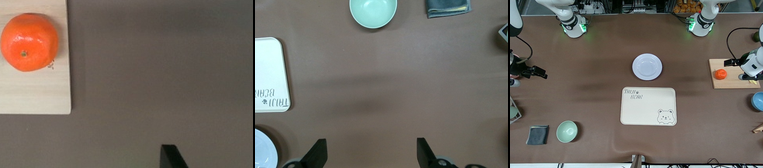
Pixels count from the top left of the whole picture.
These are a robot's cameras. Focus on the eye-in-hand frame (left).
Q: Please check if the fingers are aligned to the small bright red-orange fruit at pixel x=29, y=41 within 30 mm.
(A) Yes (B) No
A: (B)
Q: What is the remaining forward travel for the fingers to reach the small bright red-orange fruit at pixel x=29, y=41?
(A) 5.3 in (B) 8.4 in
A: (B)
